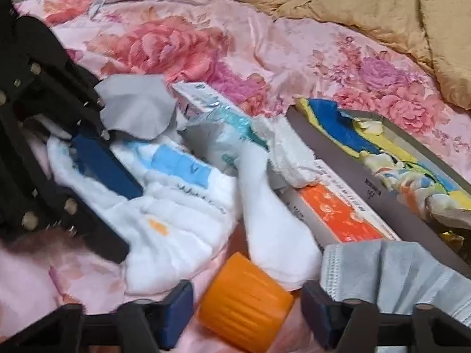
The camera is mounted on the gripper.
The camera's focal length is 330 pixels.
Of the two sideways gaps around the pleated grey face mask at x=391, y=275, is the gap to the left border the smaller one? No.
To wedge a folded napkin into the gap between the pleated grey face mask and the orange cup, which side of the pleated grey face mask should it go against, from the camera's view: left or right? Left.
